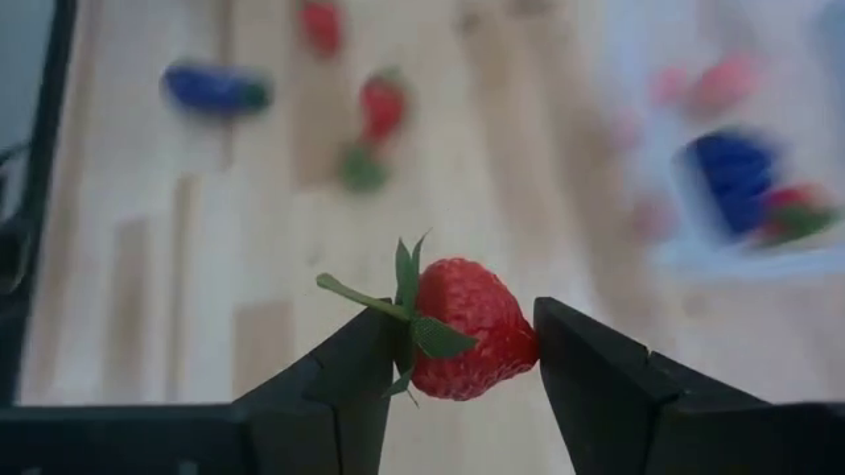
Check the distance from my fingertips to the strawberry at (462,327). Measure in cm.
The gap is 1.2 cm.
